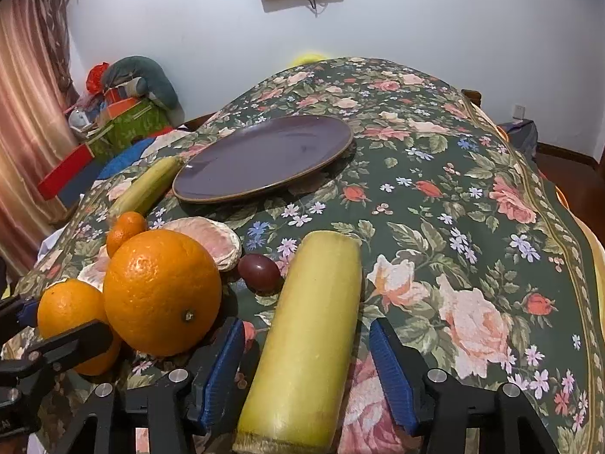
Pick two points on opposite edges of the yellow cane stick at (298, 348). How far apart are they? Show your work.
True size ≈ 3.5 cm
Opposite edges: (267, 338), (351, 366)
Apparent size = sqrt((351 - 267)^2 + (366 - 338)^2) = 89 px
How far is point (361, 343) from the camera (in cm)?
11.8
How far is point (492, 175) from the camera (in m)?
0.205
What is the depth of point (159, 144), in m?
0.874
